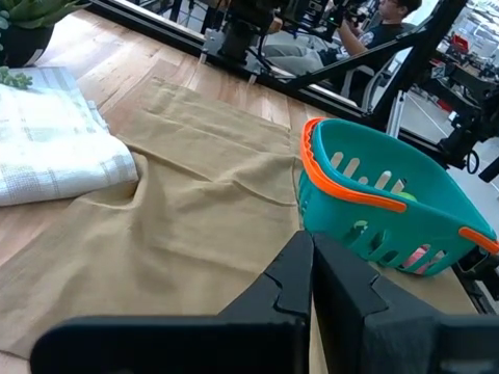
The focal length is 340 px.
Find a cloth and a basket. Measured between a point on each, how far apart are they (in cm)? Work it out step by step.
Cloth: at (37, 152), depth ≈ 27.4 cm
Basket: at (410, 234), depth ≈ 34.1 cm
Gap in the image plane ≈ 33.8 cm
Depth gap = 34.1 − 27.4 = 6.7 cm
Distance = √(gap in the image plane² + depth gap²) = √(33.8² + 6.7²) = 34.5 cm
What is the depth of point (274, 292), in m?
0.066
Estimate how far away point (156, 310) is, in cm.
23.2
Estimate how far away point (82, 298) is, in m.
0.221
